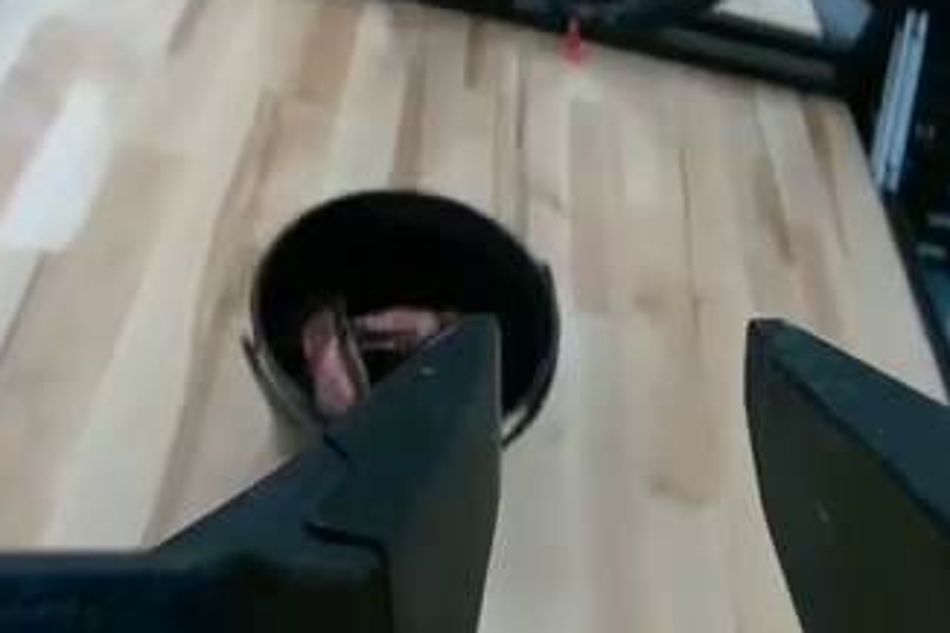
claw tip to the black bucket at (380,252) distance (m): 0.414
